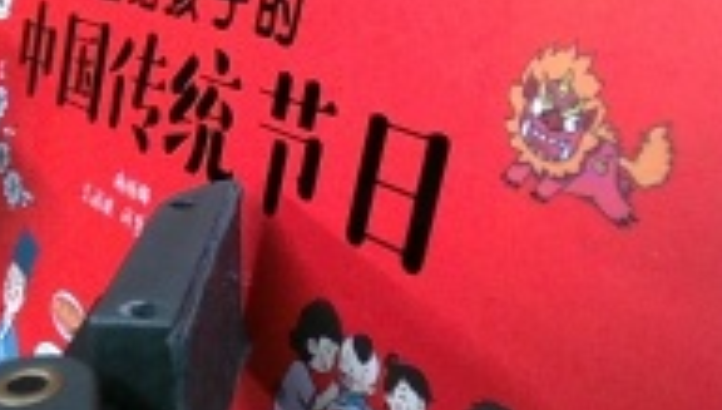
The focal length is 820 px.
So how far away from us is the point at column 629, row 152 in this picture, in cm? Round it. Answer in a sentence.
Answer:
The point at column 629, row 152 sits 7 cm from the camera.
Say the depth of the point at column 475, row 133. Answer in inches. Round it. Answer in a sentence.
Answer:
The distance between the lens and the point at column 475, row 133 is 3 in.
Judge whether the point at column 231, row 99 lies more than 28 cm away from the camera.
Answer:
no
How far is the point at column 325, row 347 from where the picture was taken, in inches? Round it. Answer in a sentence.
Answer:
The point at column 325, row 347 sits 4 in from the camera.
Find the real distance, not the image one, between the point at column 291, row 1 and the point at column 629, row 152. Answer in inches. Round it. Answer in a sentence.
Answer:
Between the point at column 291, row 1 and the point at column 629, row 152, the distance is 2 in.
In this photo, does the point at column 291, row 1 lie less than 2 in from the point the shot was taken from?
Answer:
no
